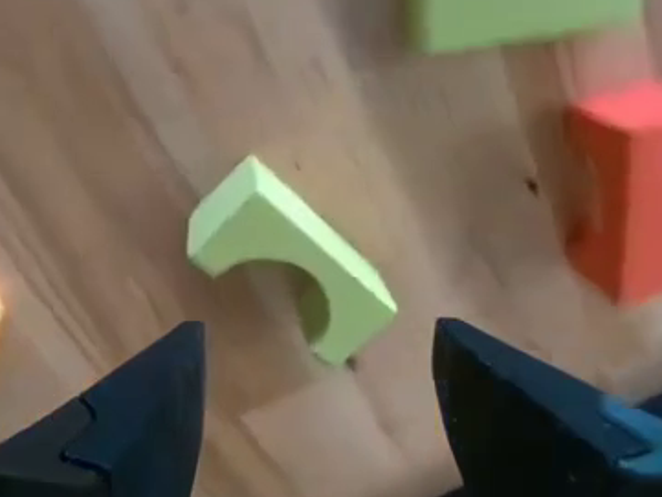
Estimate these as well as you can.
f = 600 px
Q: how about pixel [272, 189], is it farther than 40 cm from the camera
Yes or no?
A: no
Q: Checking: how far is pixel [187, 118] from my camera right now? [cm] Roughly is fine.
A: 17 cm
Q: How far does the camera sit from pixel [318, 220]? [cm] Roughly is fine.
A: 19 cm
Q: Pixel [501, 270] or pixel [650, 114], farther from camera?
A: pixel [501, 270]
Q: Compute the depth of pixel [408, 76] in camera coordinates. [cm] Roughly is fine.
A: 18 cm
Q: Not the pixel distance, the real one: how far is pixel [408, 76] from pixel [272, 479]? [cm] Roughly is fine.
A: 17 cm
